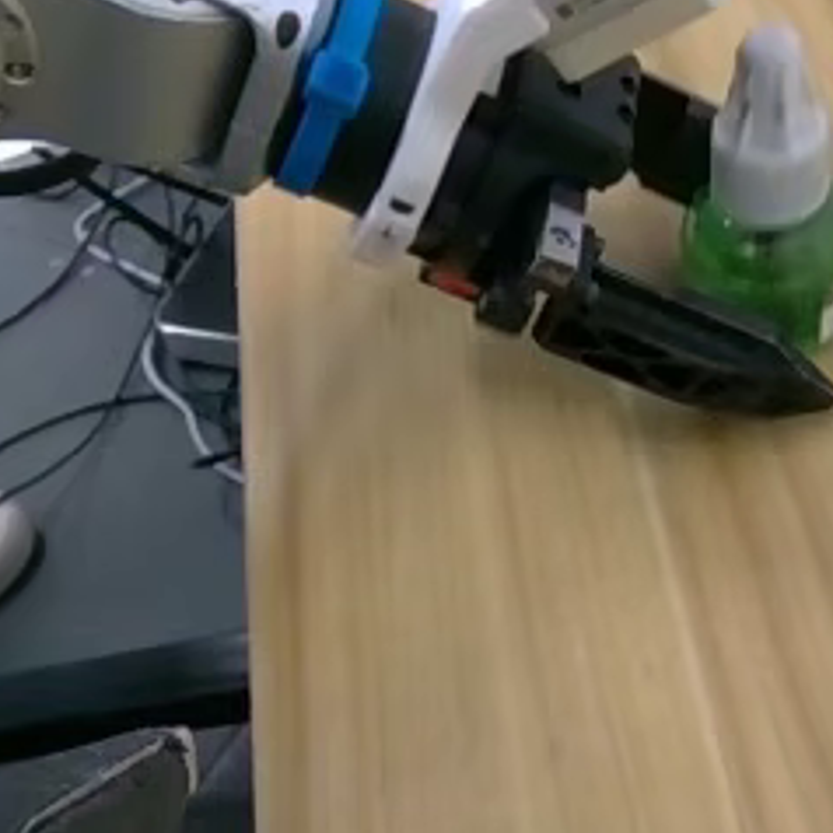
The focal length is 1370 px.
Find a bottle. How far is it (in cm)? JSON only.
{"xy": [771, 239], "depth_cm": 32.1}
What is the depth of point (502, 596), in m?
0.317
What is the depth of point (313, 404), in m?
0.349
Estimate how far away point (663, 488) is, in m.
0.329
